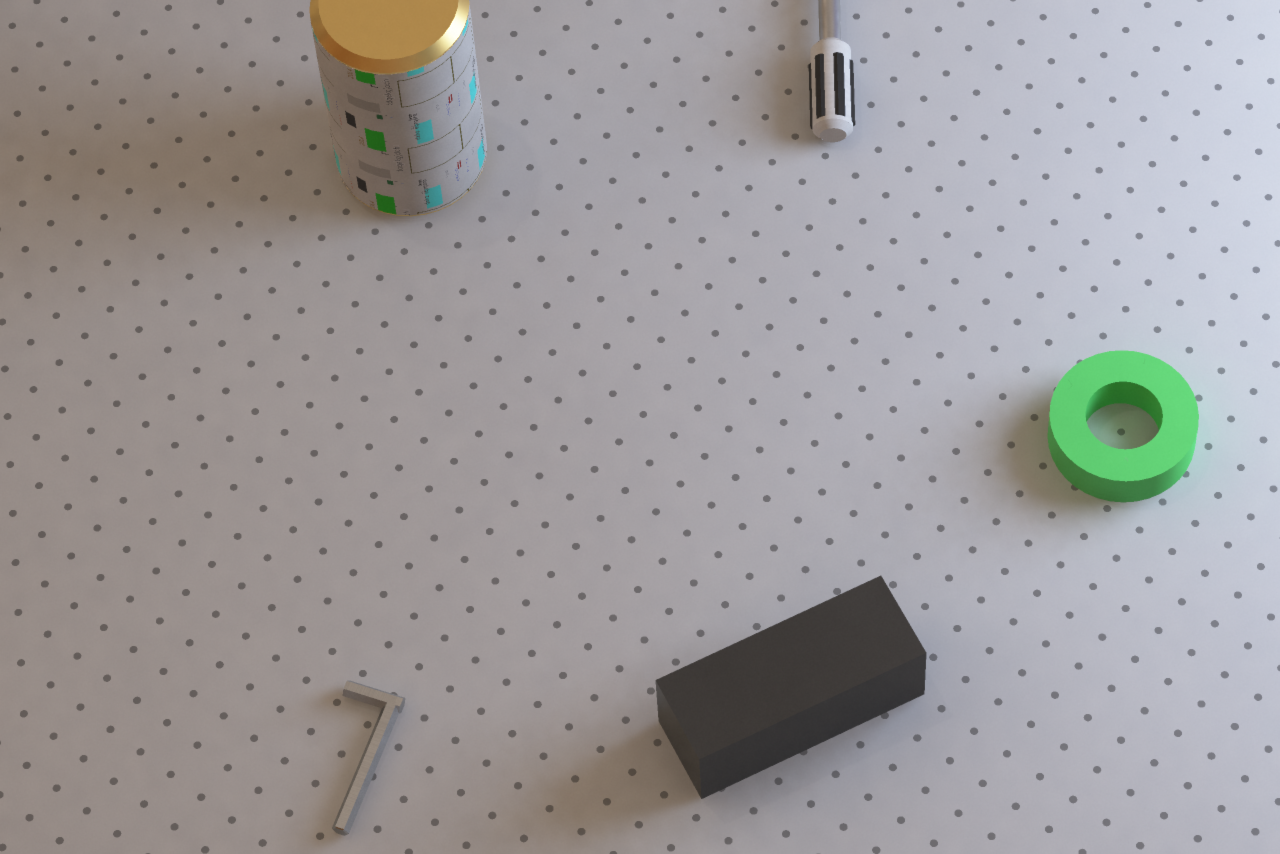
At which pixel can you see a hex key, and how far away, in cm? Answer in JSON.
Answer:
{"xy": [371, 749], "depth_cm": 183.0}

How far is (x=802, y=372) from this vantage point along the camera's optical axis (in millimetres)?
1913

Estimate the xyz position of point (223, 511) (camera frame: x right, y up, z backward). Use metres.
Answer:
(-0.174, -0.035, -1.891)

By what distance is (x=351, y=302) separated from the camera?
193.7 cm

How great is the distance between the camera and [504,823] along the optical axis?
1.820m

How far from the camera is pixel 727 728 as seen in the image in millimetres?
1793

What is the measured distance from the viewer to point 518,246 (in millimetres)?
1947

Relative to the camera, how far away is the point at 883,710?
72.21 inches

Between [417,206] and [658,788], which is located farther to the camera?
[417,206]

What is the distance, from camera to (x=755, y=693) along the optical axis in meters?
1.800

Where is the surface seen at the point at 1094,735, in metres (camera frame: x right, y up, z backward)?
(0.184, -0.125, -1.829)

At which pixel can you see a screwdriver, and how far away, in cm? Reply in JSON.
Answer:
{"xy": [831, 78], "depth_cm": 196.0}

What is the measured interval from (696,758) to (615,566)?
114mm

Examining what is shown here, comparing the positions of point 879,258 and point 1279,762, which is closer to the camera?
point 1279,762

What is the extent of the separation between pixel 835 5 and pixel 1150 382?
0.232 meters

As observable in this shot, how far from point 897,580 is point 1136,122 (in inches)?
9.68

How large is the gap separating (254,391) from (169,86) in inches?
6.30

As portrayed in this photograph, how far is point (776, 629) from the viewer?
71.37 inches
